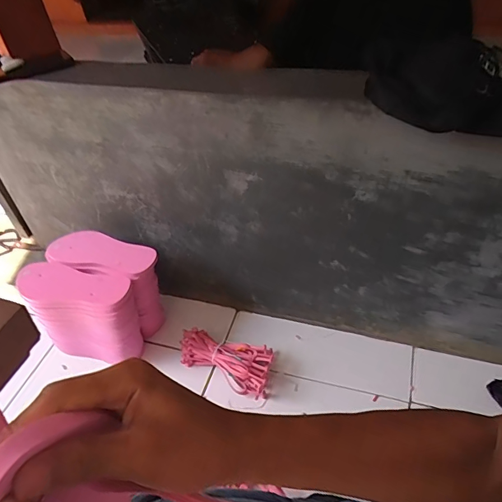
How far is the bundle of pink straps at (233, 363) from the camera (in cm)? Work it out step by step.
Opposite edges: (180, 352), (268, 374)
Actual span ≈ 18.9 cm
Apparent span = √((268 − 180)² + (374 − 352)²) = 91 px
Focal length ≈ 410 px
Distance from the camera = focal length × actual span ÷ apparent span = 410 × 18.9 ÷ 91 = 85.2 cm
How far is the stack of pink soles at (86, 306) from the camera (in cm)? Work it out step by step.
Opposite edges: (19, 293), (138, 317)
Actual span ≈ 25.6 cm
Apparent span = √((138 − 19)² + (317 − 293)²) = 121 px
Distance from the camera = focal length × actual span ÷ apparent span = 410 × 25.6 ÷ 121 = 86.7 cm
